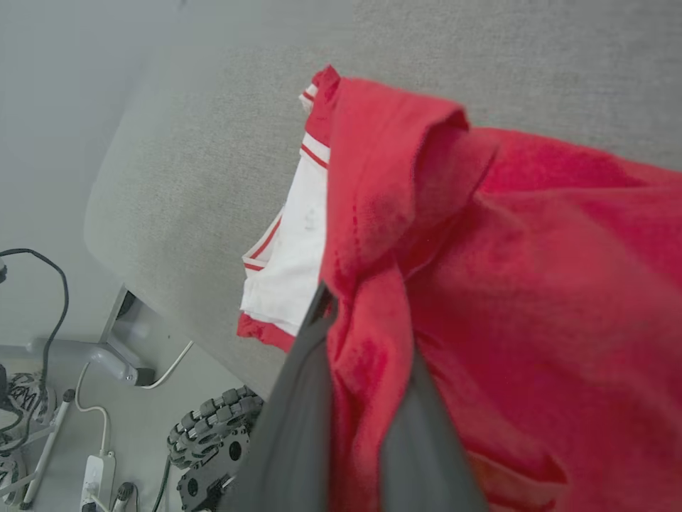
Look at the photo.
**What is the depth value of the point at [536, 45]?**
19.1 cm.

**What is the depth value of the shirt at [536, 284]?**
12.0 cm.

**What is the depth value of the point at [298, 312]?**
22.4 cm.

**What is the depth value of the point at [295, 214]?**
24.1 cm.

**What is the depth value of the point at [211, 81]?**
39.2 cm.

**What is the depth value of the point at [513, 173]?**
16.2 cm.

